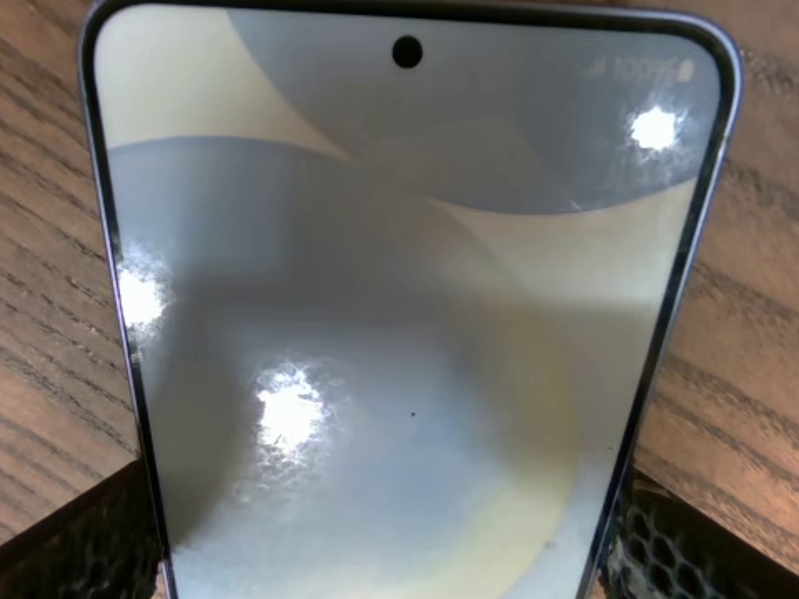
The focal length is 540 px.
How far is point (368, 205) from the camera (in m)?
0.064
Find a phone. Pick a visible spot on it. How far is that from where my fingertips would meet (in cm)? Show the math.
Where the fingertips would meet: pixel (385, 491), depth ≈ 9.5 cm
Phone: pixel (406, 175), depth ≈ 6.3 cm
Forward = object depth − fingertip depth = 6.3 − 9.5 = -3.2 cm
Right of the fingertips ≈ 0.3 cm
Down from the fingertips ≈ -4.8 cm
Distance = √(forward² + right² + down²) = √((-3.2)² + 0.3² + (-4.8)²) = 5.8 cm
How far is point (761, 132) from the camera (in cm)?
7.1
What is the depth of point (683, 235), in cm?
6.4
